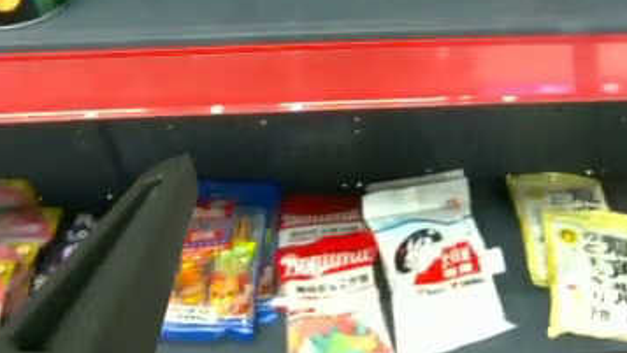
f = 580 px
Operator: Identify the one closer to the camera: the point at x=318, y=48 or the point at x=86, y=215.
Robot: the point at x=318, y=48
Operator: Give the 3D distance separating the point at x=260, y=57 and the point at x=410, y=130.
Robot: 17.9 inches
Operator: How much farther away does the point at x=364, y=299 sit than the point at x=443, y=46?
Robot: 12.6 inches
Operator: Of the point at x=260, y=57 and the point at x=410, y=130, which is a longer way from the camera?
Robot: the point at x=410, y=130
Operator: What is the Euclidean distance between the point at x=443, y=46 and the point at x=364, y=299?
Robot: 15.3 inches
